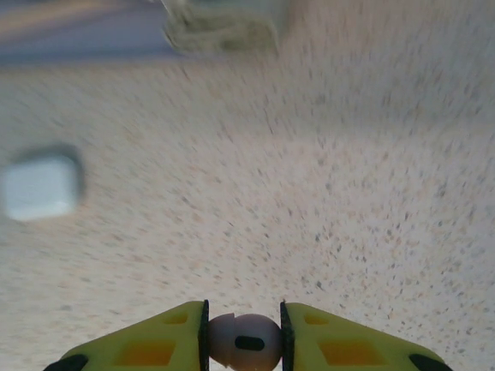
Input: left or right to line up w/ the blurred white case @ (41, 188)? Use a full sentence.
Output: Relative to the end effector, the blurred white case @ (41, 188) falls on the left.
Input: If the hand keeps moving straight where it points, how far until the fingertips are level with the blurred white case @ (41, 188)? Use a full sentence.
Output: The gripper's remaining advance to be level with the blurred white case @ (41, 188) is 14.8 centimetres.
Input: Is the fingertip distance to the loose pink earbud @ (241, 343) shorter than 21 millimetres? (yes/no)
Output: yes
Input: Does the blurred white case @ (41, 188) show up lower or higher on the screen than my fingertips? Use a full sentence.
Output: In the photo, the blurred white case @ (41, 188) appears higher than the fingertips.
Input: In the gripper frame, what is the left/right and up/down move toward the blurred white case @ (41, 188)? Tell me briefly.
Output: Move the gripper 14.6 centimetres left and 2.9 centimetres down.
